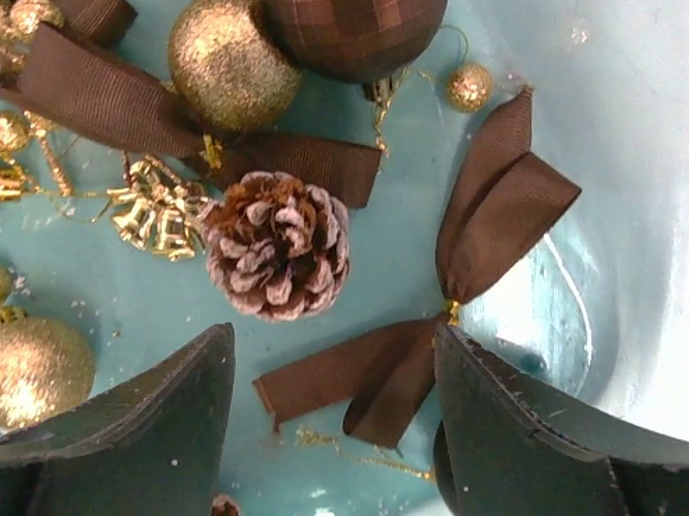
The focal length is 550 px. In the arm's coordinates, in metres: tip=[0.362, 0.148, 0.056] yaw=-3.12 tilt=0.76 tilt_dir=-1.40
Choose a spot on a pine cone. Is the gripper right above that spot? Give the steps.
Pine cone: at (276, 237)
Spot straight below the gripper: (349, 308)
Gap right in the image ≈ -0.015 m
Gap up in the image ≈ 0.027 m
Image right, in the arm's axes = (cos(yaw), sin(yaw)) = (cos(-3.12), sin(-3.12)) = (-1.000, -0.022)
Image up, in the arm's axes = (-sin(yaw), cos(yaw)) = (0.022, -1.000)
Move = gap right × image right + gap up × image up = -0.015 × (-1.000, -0.022) + 0.027 × (0.022, -1.000) = (0.016, -0.027) m
Target = tip + move = (0.362, 0.148) + (0.016, -0.027) = (0.378, 0.121) m
Distance to move = √(0.016² + (-0.027)²) = 0.031 m
Lined up (within 0.02 m)? 0.031 ≥ 0.02, so no
